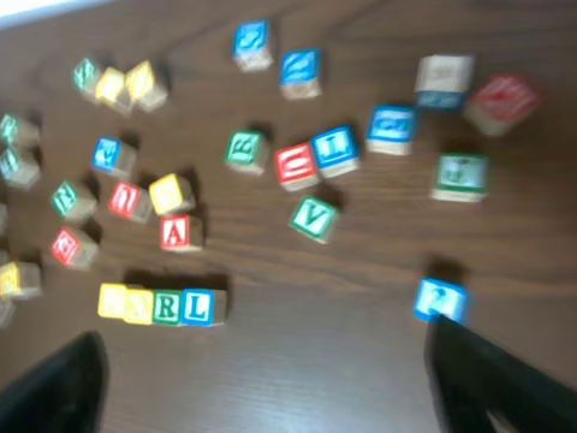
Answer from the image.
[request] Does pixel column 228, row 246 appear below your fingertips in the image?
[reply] No.
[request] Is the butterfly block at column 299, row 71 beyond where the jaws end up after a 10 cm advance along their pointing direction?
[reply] Yes.
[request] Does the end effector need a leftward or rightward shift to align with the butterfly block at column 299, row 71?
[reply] Right for the butterfly block at column 299, row 71.
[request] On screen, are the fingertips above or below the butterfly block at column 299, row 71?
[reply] The fingertips appear below the butterfly block at column 299, row 71 in the camera image.
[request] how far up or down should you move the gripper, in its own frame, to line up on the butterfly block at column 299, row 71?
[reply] Move 4.3 cm up.
